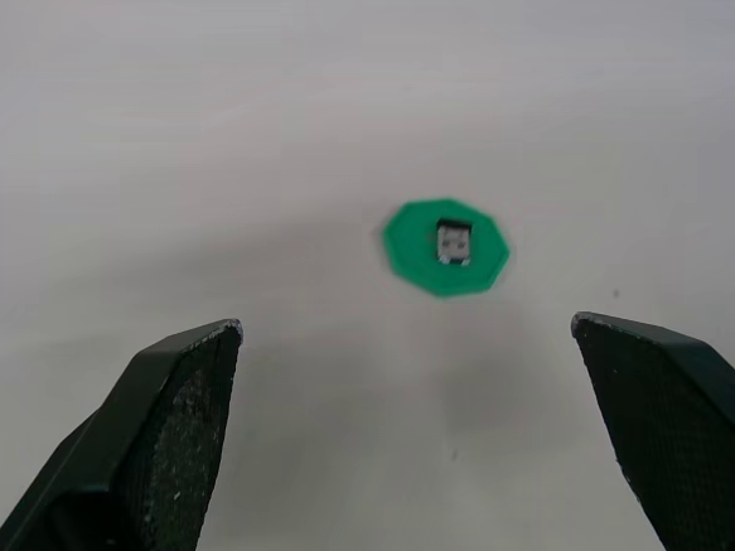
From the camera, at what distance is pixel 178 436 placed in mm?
68

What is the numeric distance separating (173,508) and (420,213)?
6.44 inches

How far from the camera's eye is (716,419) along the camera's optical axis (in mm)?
62

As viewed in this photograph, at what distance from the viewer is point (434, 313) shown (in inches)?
6.91

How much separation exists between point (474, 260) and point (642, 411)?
0.390 feet

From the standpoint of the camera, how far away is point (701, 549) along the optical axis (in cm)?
6.5

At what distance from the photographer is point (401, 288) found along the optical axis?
0.184 m

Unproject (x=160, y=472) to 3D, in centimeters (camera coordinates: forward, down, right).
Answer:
(6.3, 2.5, -2.7)

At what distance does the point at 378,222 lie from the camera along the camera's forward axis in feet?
0.675

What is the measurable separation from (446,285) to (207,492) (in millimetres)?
123

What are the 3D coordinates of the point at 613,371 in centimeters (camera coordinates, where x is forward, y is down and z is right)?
(8.8, 1.7, 4.4)

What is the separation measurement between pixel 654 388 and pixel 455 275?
114mm

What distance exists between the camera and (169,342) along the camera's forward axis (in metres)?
0.081

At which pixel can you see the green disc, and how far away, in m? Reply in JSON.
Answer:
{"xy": [412, 249], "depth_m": 0.197}

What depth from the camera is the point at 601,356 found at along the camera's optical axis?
0.302 feet
